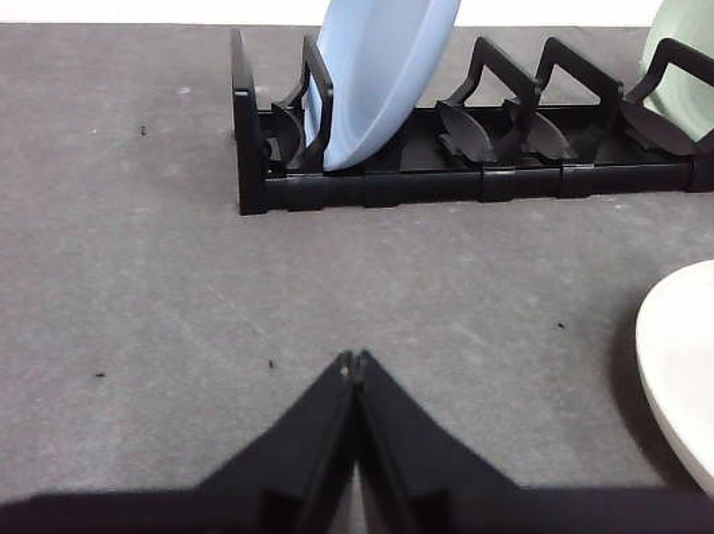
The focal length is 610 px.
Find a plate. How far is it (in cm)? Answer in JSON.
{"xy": [705, 337], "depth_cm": 29.1}
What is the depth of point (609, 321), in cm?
31.8
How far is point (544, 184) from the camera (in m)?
0.41
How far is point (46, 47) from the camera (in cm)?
58.3
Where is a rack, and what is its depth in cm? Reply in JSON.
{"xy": [516, 149], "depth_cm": 40.4}
